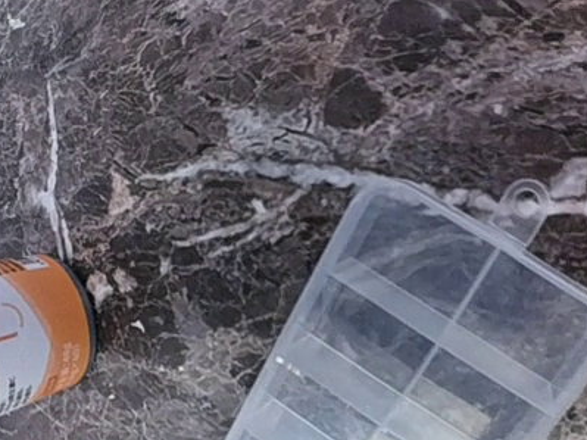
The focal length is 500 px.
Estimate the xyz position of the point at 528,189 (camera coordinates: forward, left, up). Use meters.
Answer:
(0.112, -0.056, 0.008)

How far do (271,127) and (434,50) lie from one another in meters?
0.049

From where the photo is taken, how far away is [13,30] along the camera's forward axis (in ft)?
0.624

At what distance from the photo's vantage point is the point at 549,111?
0.108 meters

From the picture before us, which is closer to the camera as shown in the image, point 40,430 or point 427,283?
point 427,283

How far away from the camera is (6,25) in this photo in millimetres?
193

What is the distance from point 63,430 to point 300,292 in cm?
13.5

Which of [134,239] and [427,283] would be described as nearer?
[427,283]

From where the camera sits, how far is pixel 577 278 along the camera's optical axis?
0.108 metres

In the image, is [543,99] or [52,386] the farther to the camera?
[52,386]

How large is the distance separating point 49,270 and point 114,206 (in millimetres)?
34

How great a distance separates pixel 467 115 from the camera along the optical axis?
0.117 meters

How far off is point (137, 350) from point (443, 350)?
104mm

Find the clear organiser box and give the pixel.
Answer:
(403, 392)

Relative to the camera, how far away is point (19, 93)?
0.189 metres

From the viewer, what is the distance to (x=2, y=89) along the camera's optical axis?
194 millimetres

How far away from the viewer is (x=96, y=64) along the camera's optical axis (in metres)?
0.168

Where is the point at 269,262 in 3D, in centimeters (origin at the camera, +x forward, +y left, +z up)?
(14.2, 0.7, -1.2)
